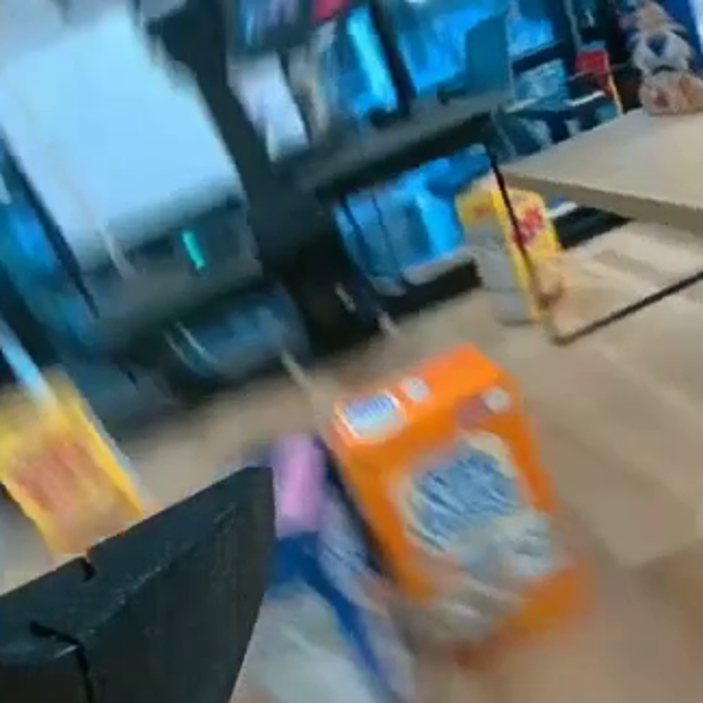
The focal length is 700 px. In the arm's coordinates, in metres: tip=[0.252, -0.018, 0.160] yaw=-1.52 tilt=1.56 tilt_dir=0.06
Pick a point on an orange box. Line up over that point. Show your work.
Orange box: at (431, 444)
Where the gripper would land: below the image
Offset right in the image ≈ -0.037 m
Offset up in the image ≈ 0.152 m
Image right, in the arm's axes = (cos(yaw), sin(yaw)) = (cos(-1.52), sin(-1.52)) = (0.051, -0.999)
Image up, in the arm's axes = (-sin(yaw), cos(yaw)) = (0.999, 0.051)
Move = offset right · image right + offset up · image up = -0.037 · (0.051, -0.999) + 0.152 · (0.999, 0.051) = (0.150, 0.045) m
New position = tip + move = (0.252, -0.018) + (0.150, 0.045) = (0.402, 0.027) m
Length of the move = √(0.150² + 0.045²) = 0.157 m
Lined up before moving (within 0.02 m)? 0.157 ≥ 0.02, so no
